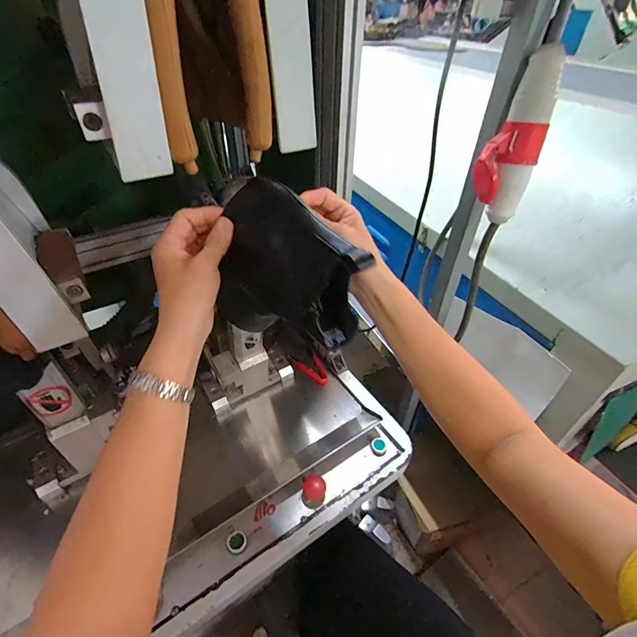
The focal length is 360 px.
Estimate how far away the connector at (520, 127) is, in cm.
45.5
